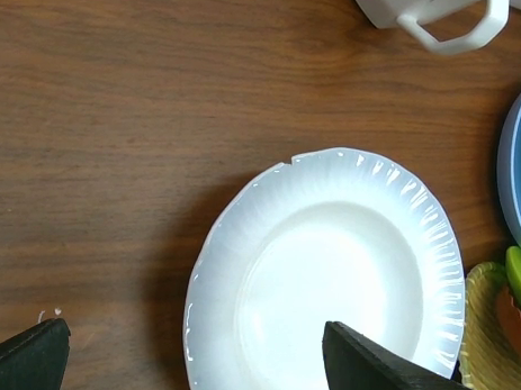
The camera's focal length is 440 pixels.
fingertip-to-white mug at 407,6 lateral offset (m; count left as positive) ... -0.133
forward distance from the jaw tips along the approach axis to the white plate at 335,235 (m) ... 0.125
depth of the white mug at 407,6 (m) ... 0.283
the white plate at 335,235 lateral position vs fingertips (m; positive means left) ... -0.087
